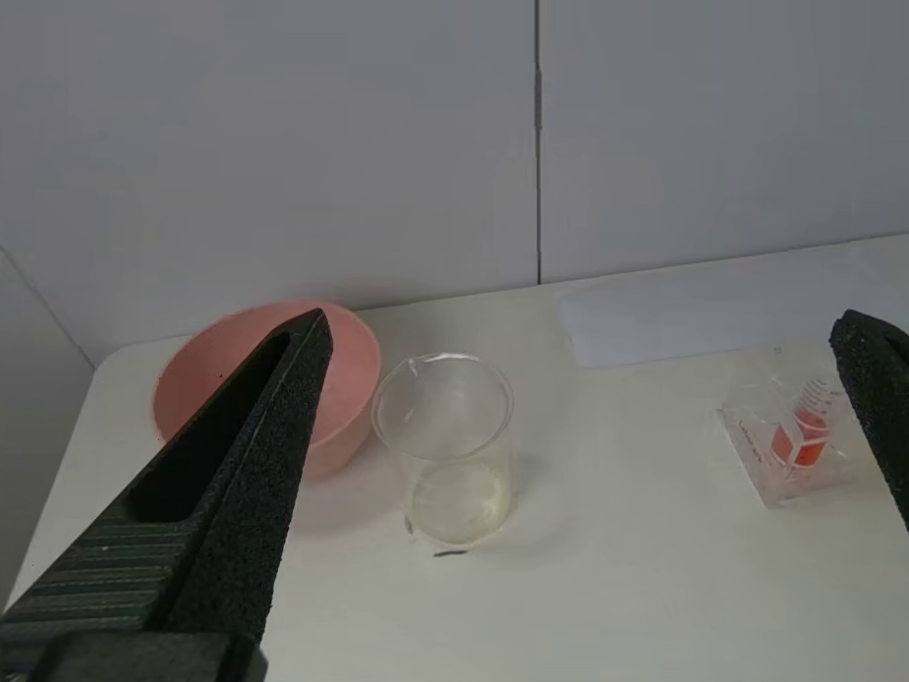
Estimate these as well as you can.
- the white paper sheet compared to the pink bowl, nearer: pink bowl
- physical length of the white paper sheet (inches): 11.9
- the white paper sheet at <744, 303> / the pink bowl at <210, 355> distance (inches): 17.3
